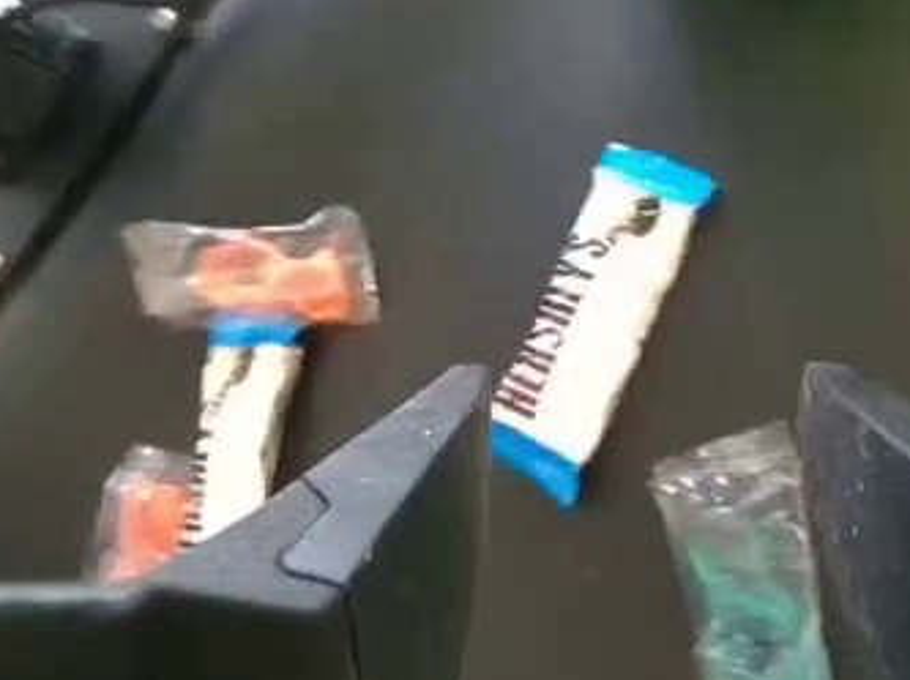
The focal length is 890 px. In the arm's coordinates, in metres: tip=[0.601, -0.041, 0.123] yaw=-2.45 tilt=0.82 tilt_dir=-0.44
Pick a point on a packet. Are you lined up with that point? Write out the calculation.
Packet: at (621, 258)
Spot straight below the gripper: (826, 489)
Error right in the picture ≈ -0.047 m
Error up in the picture ≈ 0.062 m
Picture right, in the arm's axes = (cos(yaw), sin(yaw)) = (cos(-2.45), sin(-2.45)) = (-0.770, -0.638)
Picture up, in the arm's axes = (-sin(yaw), cos(yaw)) = (0.638, -0.770)
Move = error right × picture right + error up × picture up = -0.047 × (-0.770, -0.638) + 0.062 × (0.638, -0.770) = (0.076, -0.018) m
Target = tip + move = (0.601, -0.041) + (0.076, -0.018) = (0.677, -0.059) m
Length of the move = √(0.076² + (-0.018)²) = 0.078 m
Lined up (within 0.02 m)? 0.078 ≥ 0.02, so no
